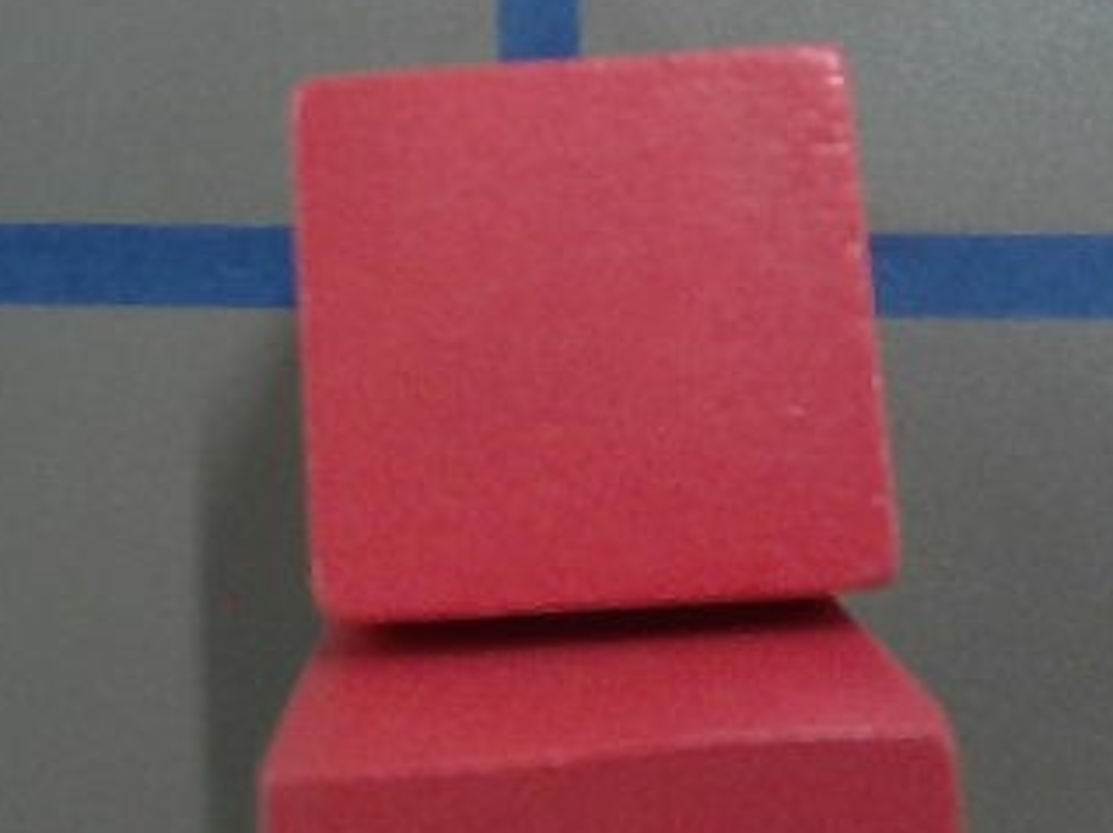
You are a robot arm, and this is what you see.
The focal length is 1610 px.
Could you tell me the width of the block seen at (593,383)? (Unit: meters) Approx. 0.051 metres.
